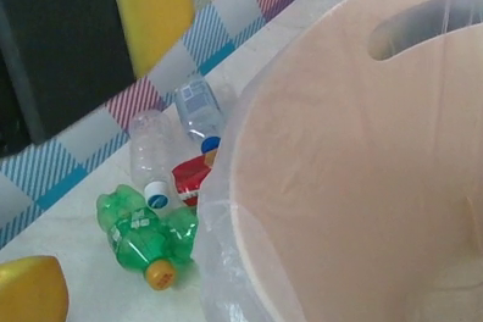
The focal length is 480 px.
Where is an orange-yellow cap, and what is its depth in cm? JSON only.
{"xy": [160, 273], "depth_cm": 50.5}
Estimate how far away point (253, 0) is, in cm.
93.6
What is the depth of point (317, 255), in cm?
28.5
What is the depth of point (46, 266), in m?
0.087
